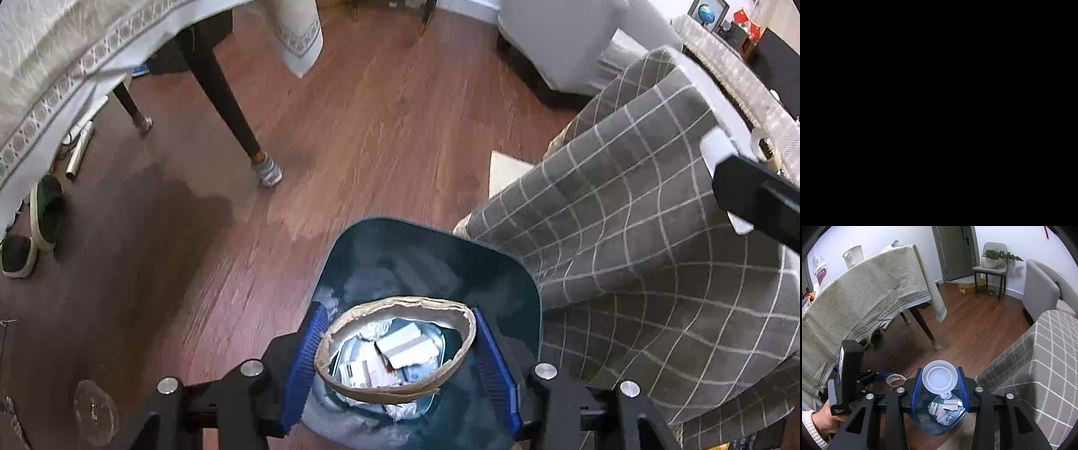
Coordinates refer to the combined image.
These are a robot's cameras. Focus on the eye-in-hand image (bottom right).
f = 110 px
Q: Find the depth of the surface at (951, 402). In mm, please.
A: 496 millimetres
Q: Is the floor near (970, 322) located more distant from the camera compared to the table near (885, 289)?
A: yes
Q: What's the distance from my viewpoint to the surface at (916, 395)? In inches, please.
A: 3.1 inches
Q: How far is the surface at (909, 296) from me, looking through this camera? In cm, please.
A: 41.3 centimetres
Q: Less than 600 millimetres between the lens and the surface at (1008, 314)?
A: no
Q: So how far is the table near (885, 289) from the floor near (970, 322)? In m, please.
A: 0.821 metres
